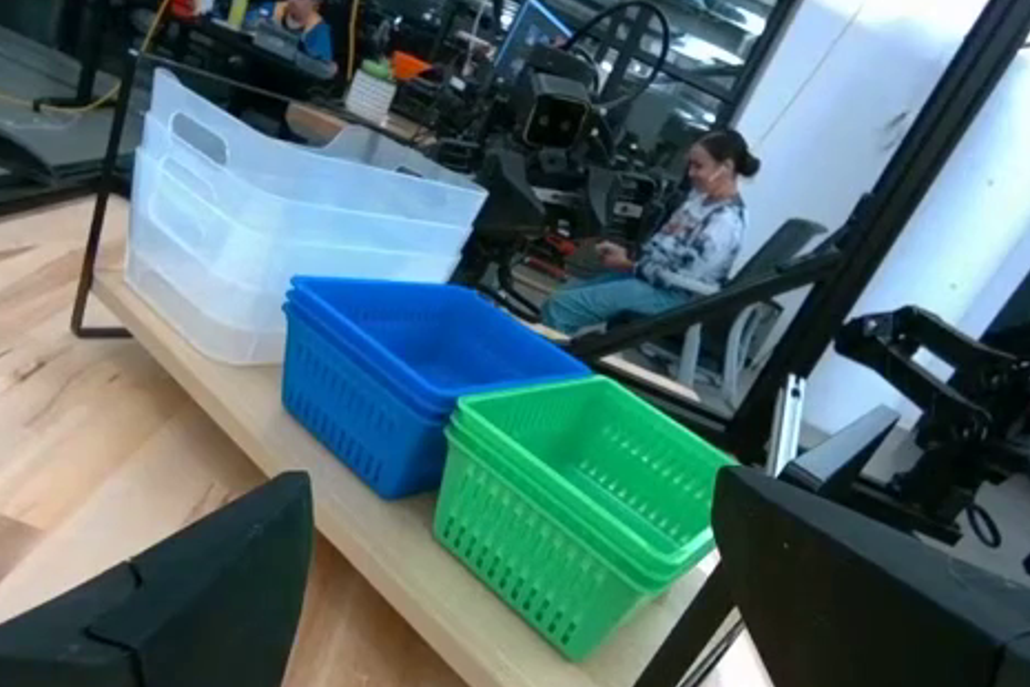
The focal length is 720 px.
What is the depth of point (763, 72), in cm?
393.7
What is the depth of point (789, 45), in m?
3.850
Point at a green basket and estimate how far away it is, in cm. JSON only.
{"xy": [596, 539], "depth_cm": 27.4}
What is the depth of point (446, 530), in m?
0.334
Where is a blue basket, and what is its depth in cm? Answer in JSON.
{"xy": [379, 435], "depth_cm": 34.6}
